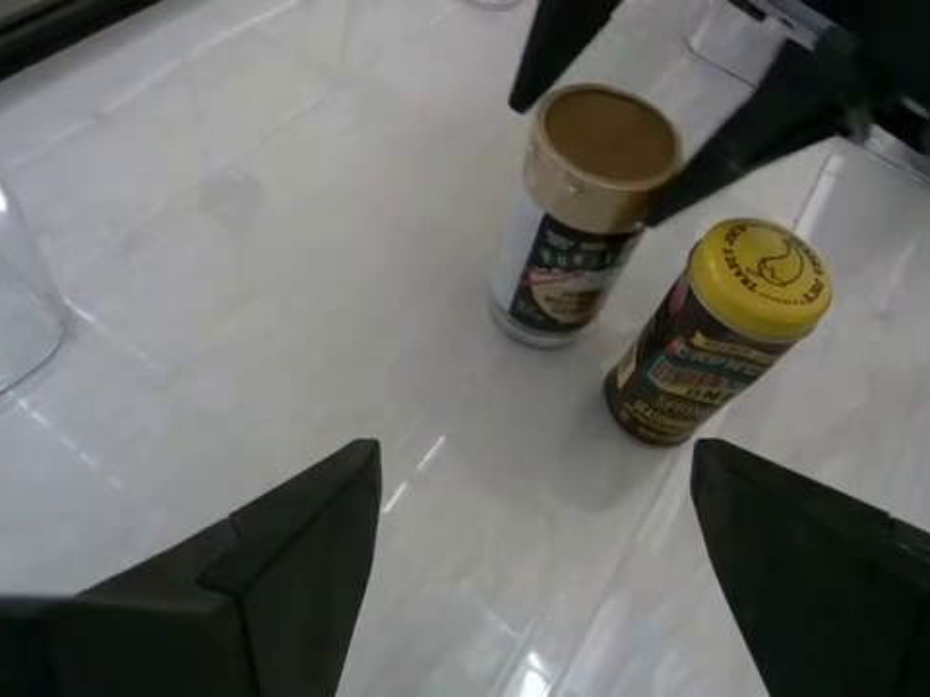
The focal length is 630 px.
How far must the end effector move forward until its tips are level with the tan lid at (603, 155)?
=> Along where the gripper points, the separation between its tips and the tan lid at (603, 155) is 15.0cm.
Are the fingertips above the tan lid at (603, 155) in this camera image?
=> No.
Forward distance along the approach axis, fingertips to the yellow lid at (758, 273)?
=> The forward distance from the fingertips along the gripper's axis to the yellow lid at (758, 273) is 11.4cm.
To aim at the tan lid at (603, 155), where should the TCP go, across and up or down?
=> The lateral and vertical move bringing the gripper in line with the tan lid at (603, 155) is 3.5cm to the right and 4.5cm up.
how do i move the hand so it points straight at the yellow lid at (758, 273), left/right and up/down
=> Depth aside, aligning with the yellow lid at (758, 273) needs a move of 8.4cm to the right and 0.8cm up.
